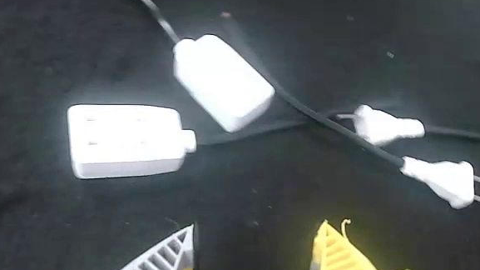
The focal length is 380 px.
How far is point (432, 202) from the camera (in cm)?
21.1
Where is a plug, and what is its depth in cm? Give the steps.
Pixel: (449, 179)
Edge pixels: (444, 199), (447, 161)
Size in pixels = sqrt((447 - 444)**2 + (199 - 161)**2) = 38 px
Actual size ~ 2.1 cm
Distance from the camera = focal length * actual size / size in pixels = 380 * 2.1 / 38 = 21.0 cm
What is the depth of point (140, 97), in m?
0.197
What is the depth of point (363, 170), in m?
0.210
